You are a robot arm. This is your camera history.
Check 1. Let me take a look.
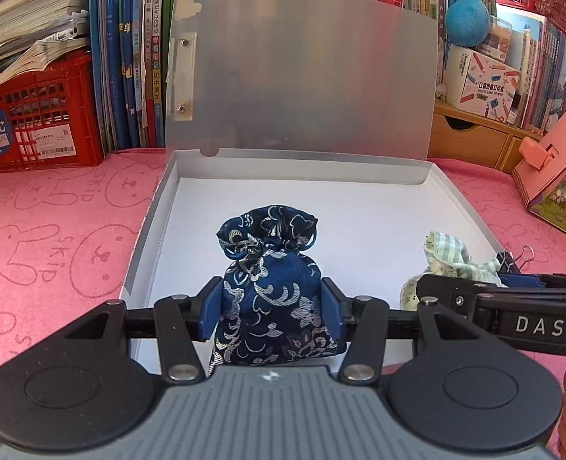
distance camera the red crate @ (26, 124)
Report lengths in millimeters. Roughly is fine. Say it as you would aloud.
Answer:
Two hundred fifty-five millimetres
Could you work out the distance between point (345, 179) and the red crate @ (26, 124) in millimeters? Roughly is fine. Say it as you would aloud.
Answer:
Four hundred nine millimetres
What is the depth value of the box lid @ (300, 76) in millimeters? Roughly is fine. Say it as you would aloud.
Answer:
Two hundred ninety-eight millimetres
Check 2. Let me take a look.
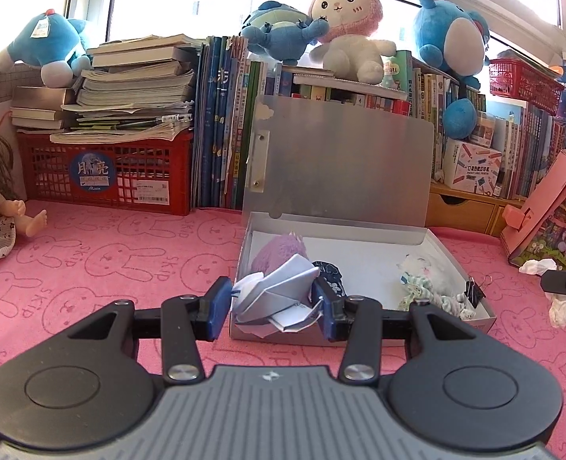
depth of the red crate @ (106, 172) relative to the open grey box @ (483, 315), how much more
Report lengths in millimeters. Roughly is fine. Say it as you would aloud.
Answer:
One hundred fifty-nine millimetres
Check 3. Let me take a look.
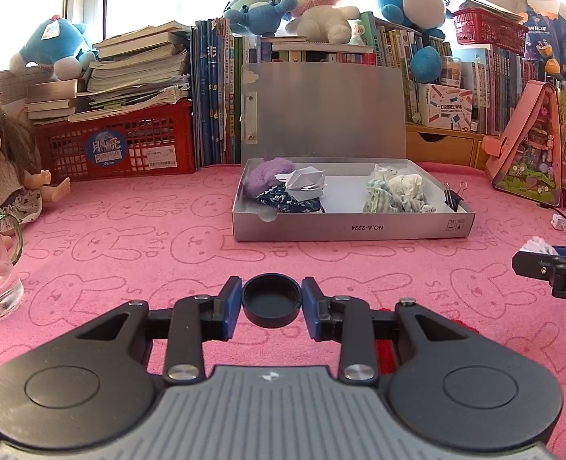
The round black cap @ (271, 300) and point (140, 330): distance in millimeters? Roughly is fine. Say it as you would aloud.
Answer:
Seventy-two millimetres
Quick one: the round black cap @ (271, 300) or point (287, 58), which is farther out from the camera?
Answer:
Point (287, 58)
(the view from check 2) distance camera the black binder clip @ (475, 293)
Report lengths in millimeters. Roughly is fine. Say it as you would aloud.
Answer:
Three hundred fifteen millimetres
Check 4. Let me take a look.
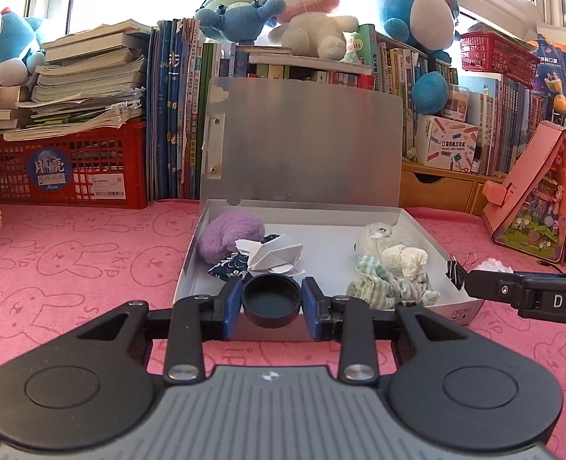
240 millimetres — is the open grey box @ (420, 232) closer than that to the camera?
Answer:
Nope
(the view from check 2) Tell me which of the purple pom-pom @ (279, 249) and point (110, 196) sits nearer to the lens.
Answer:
The purple pom-pom @ (279, 249)
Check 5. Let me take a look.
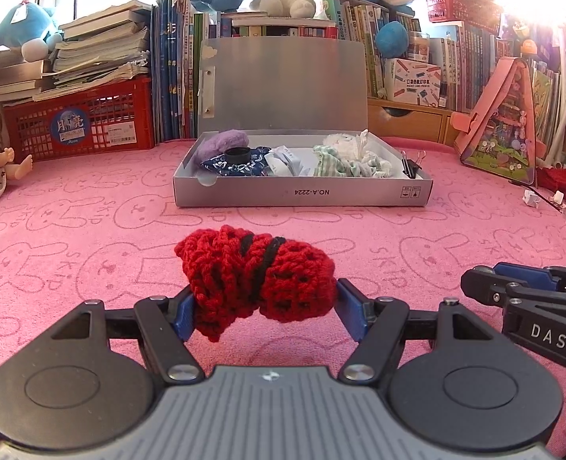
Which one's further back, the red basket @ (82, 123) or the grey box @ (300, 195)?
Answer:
The red basket
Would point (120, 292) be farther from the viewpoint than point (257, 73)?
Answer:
Nope
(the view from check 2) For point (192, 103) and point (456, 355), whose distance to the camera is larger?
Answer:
Point (192, 103)
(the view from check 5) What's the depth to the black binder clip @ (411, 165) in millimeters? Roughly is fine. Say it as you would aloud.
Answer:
Three hundred sixty-four millimetres
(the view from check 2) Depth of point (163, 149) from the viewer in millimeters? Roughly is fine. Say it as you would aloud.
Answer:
Four hundred thirty-nine millimetres
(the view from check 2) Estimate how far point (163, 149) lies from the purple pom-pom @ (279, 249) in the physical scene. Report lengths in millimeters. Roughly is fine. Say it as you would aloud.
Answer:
Two hundred sixty-seven millimetres
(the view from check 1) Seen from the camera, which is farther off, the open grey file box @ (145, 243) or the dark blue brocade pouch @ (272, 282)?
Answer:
The open grey file box
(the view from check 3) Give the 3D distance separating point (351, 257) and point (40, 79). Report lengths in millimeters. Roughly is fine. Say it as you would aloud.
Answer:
Seven hundred four millimetres
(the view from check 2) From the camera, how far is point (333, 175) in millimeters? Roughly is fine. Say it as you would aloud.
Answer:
Four hundred eighty millimetres
